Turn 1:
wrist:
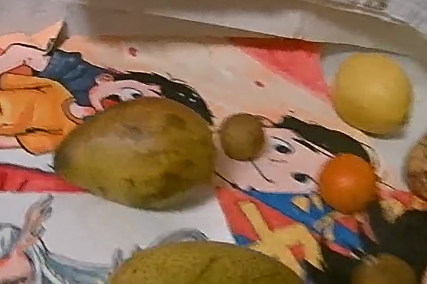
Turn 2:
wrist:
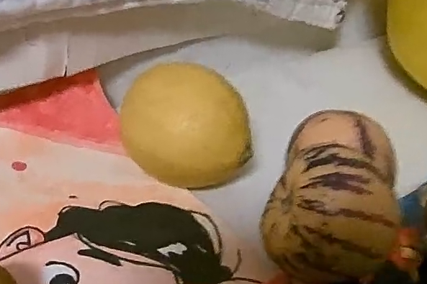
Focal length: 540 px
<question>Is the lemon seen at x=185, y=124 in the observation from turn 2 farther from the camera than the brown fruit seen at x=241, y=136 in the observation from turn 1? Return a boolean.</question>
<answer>False</answer>
